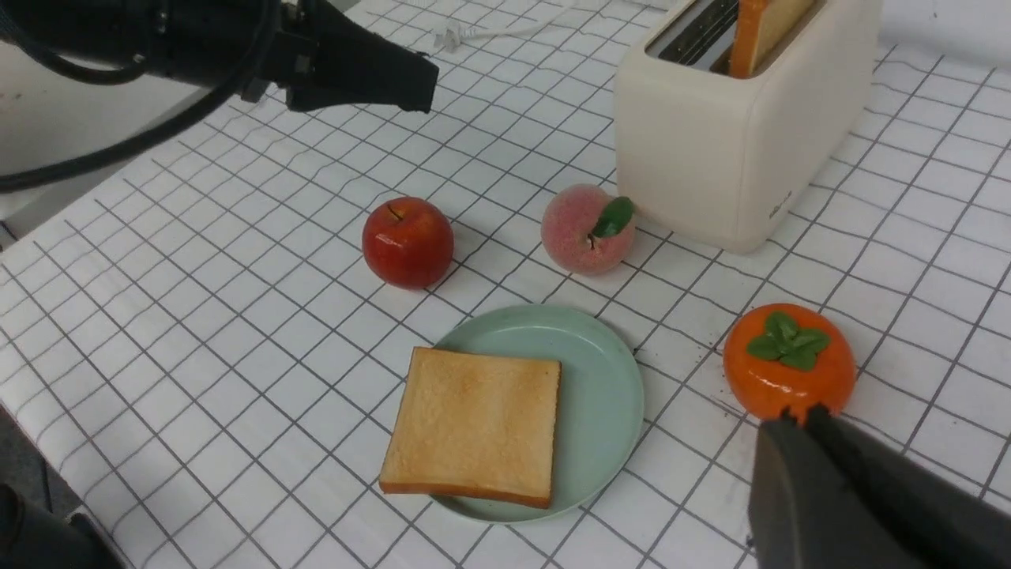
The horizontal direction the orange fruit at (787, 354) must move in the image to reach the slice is left.
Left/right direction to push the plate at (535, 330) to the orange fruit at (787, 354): right.
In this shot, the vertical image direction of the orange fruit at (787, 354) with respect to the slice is up.
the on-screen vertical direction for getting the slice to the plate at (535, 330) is up
